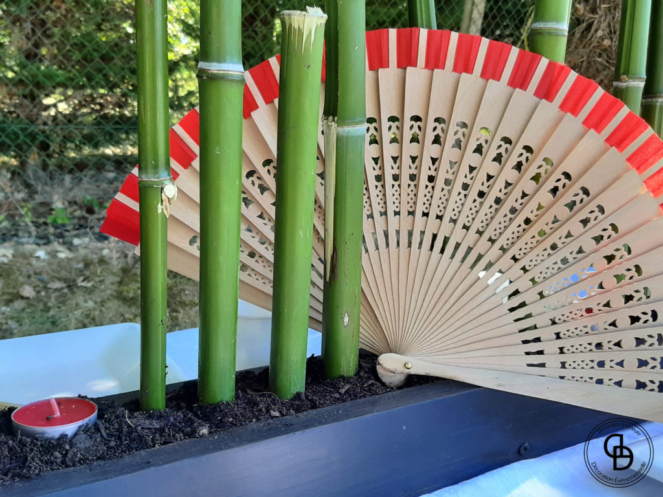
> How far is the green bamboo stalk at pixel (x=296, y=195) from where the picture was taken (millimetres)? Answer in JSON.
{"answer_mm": 453}
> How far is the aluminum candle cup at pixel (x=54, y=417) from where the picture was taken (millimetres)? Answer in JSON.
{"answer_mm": 437}
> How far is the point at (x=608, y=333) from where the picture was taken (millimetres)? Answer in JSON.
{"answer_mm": 496}
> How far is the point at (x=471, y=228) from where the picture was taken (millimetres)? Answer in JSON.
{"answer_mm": 509}
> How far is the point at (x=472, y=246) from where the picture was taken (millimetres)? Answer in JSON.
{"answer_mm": 513}
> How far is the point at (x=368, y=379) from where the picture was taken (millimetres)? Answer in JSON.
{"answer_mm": 507}
